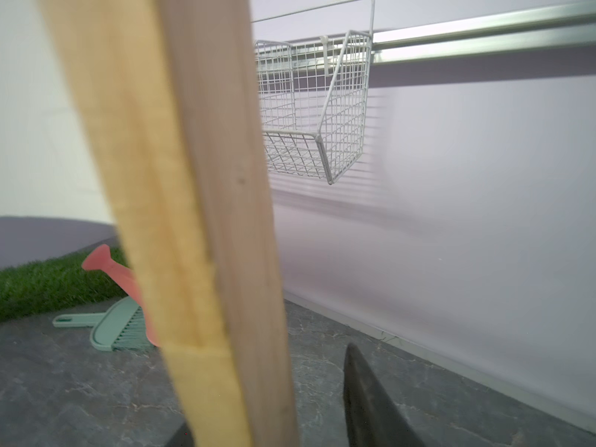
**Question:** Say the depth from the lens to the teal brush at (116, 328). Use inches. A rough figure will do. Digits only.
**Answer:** 16

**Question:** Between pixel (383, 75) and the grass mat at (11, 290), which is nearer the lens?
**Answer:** pixel (383, 75)

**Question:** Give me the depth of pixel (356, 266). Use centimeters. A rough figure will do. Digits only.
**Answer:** 41

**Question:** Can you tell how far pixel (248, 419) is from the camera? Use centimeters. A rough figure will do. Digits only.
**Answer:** 5

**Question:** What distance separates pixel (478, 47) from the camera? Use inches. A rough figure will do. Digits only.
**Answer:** 9

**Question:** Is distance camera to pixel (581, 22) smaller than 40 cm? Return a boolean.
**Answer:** True

